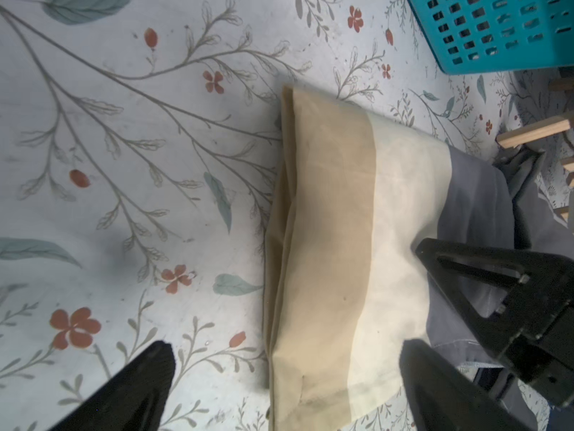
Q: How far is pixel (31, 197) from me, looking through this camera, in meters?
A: 0.100 m
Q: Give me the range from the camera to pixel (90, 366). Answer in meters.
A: 0.114 m
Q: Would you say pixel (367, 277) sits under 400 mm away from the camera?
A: yes
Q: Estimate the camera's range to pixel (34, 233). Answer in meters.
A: 0.101 m
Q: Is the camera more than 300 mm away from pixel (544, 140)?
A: yes
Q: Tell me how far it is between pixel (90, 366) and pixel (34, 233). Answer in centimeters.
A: 6.3 cm
